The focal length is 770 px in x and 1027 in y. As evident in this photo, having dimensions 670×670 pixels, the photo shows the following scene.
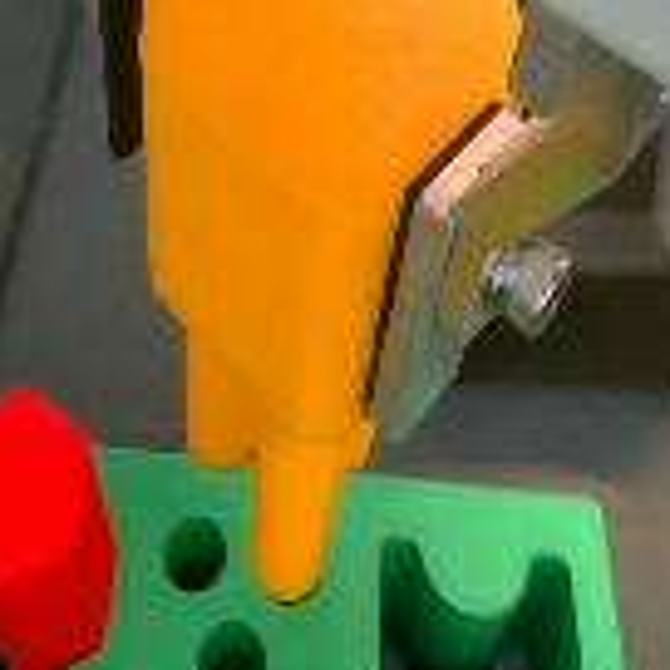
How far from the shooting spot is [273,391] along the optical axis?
0.145 meters

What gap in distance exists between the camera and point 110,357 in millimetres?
355

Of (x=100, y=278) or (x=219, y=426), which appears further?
(x=100, y=278)

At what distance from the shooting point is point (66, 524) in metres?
0.201

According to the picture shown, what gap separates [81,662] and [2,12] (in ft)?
0.999

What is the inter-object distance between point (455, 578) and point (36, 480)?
0.448 ft

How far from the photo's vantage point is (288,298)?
13.1 cm

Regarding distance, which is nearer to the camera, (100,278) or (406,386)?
(406,386)

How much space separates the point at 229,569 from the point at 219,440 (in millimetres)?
75

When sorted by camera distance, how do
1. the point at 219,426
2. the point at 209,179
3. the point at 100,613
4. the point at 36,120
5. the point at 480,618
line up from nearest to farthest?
the point at 209,179 < the point at 219,426 < the point at 100,613 < the point at 480,618 < the point at 36,120

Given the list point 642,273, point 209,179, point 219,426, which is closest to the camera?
point 209,179

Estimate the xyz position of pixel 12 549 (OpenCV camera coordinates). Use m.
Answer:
(-0.087, 0.043, 0.196)

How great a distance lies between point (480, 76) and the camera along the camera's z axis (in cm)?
13.5

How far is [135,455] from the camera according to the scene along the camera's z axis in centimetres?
27.2

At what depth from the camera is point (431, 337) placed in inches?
5.16

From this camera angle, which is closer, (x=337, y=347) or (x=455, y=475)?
(x=337, y=347)

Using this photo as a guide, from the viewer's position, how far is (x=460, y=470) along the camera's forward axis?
1.113ft

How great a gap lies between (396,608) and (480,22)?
0.189 metres

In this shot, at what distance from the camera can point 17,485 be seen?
20.6 cm

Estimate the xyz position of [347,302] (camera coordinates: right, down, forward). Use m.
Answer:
(0.002, -0.004, 0.127)

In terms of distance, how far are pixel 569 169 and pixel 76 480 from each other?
15.4 cm

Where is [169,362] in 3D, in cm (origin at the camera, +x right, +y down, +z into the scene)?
(-7.7, 1.0, 35.6)

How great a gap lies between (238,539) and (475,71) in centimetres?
16.0
